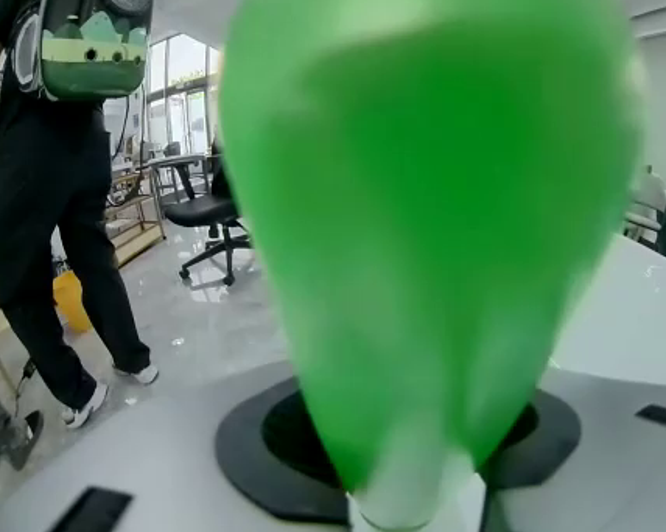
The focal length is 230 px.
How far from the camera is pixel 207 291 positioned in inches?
53.99

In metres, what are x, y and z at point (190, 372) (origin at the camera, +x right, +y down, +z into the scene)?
(-0.574, 0.422, 0.885)

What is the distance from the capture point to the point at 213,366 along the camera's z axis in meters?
0.907

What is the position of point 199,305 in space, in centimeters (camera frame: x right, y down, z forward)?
(-72.3, 22.1, 126.1)

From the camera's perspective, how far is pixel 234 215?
137.7cm

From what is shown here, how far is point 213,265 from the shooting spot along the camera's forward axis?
1.648 meters

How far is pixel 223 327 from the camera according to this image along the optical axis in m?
1.106

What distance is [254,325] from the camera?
109.5 centimetres

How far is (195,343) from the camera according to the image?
1.027 metres

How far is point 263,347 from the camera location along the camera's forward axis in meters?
0.972

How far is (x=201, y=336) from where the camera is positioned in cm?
106.0
